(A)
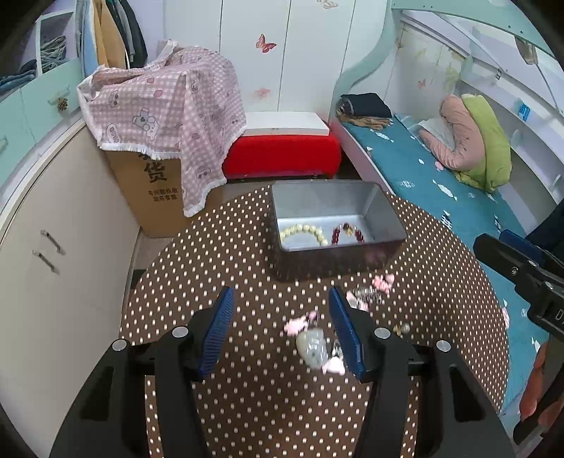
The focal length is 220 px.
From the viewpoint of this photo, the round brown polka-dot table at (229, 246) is 27 cm away.
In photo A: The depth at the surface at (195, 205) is 80 cm.
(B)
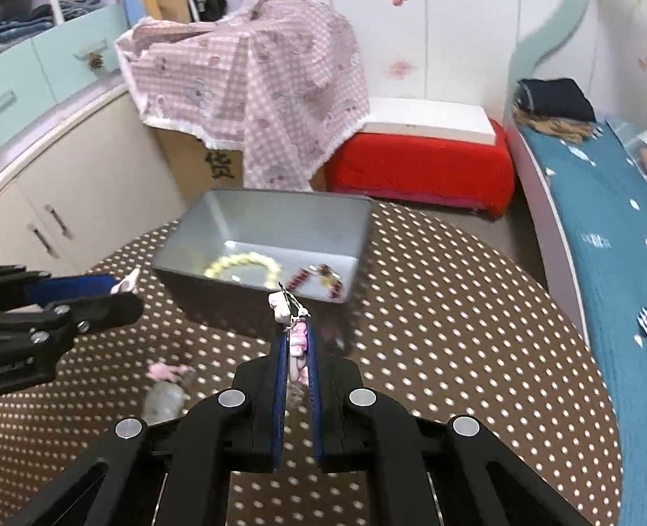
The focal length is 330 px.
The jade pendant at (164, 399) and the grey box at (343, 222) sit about 19 cm from each other.
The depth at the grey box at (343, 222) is 26 cm.
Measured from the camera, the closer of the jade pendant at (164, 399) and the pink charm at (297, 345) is the pink charm.
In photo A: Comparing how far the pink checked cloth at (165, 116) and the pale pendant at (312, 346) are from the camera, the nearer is the pale pendant.
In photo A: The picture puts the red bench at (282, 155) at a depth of 127 cm.
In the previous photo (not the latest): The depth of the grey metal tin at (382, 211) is 26 cm.
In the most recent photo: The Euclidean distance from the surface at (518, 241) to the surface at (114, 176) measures 153 cm.
